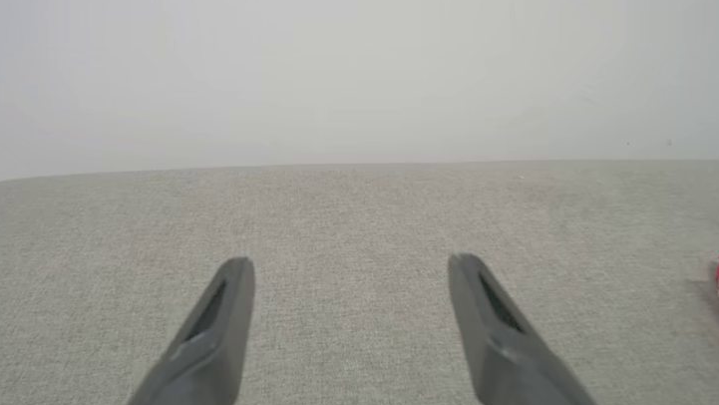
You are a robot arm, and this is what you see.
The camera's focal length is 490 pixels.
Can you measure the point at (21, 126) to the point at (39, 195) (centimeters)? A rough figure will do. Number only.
19
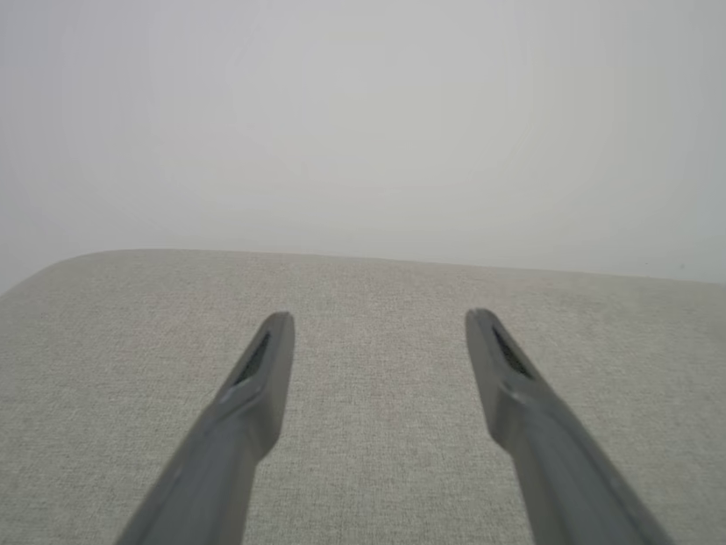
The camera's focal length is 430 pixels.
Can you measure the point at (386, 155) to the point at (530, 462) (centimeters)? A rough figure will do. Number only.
58
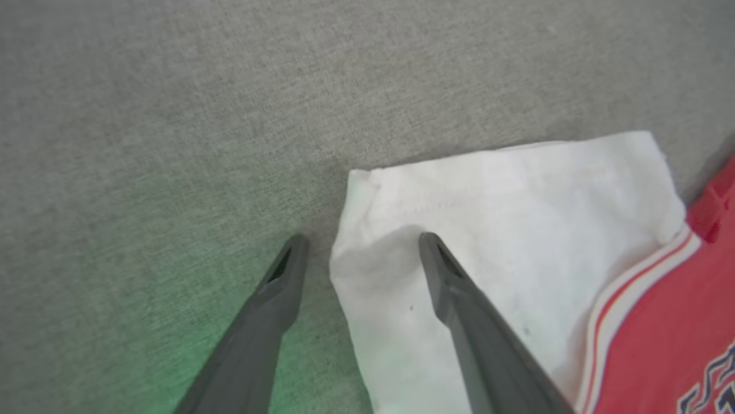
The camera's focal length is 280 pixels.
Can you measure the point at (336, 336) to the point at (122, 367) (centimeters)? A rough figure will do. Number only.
8
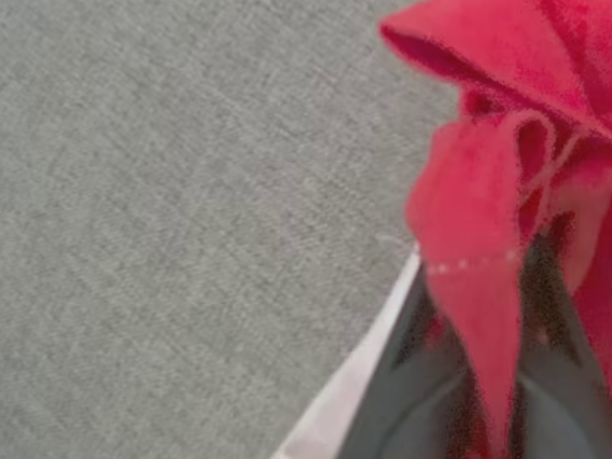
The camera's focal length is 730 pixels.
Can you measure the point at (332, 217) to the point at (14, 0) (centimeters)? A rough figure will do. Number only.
9
